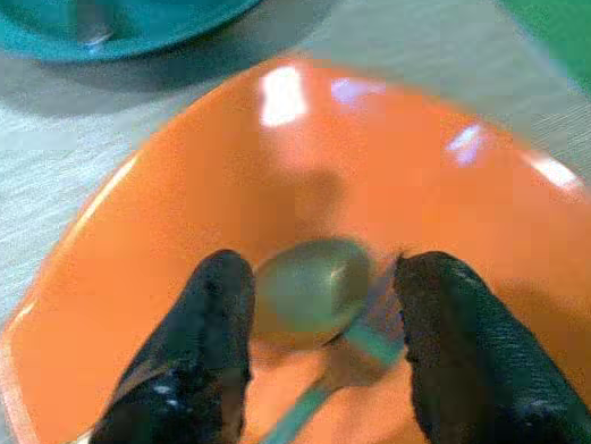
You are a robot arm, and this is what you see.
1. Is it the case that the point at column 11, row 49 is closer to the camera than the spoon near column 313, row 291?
No
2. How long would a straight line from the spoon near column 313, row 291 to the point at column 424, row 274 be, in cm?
About 9.4 cm
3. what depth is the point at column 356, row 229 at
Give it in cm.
About 18.5 cm
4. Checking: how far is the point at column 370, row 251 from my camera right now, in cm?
About 18.3 cm
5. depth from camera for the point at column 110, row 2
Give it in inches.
About 10.2 in
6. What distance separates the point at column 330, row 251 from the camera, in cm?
About 18.6 cm
